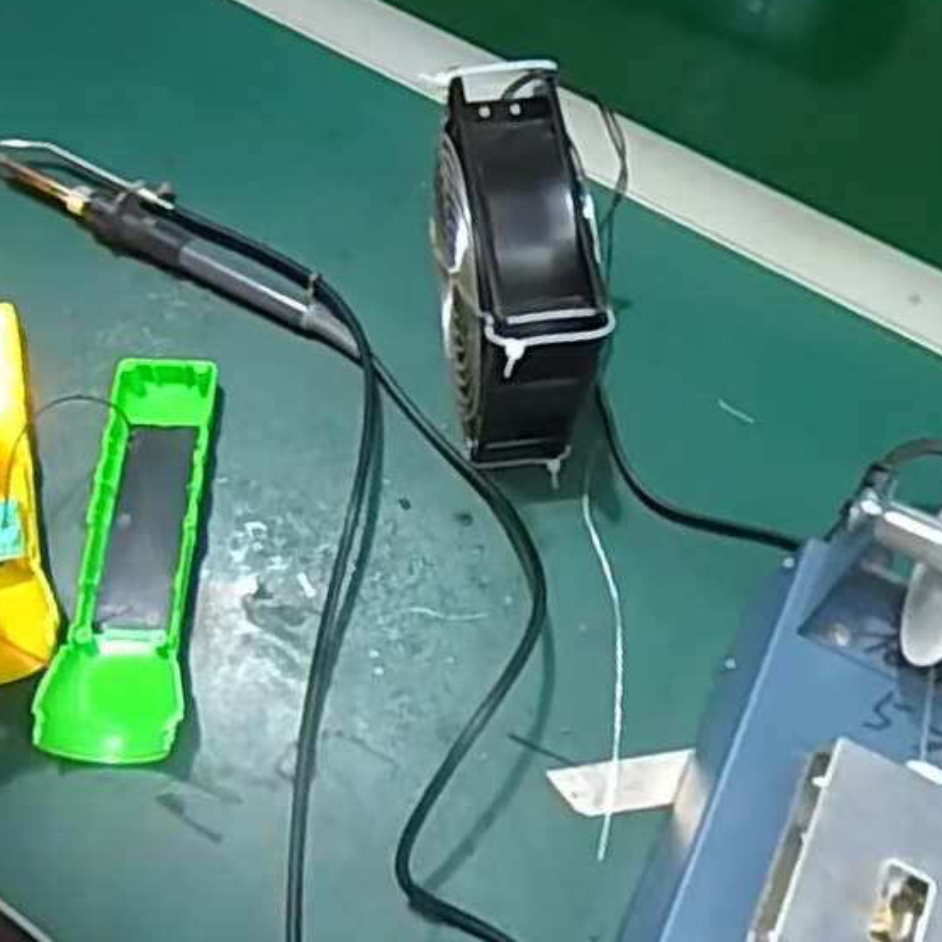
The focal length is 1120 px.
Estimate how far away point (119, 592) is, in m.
0.440
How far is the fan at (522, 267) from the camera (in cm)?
46.0
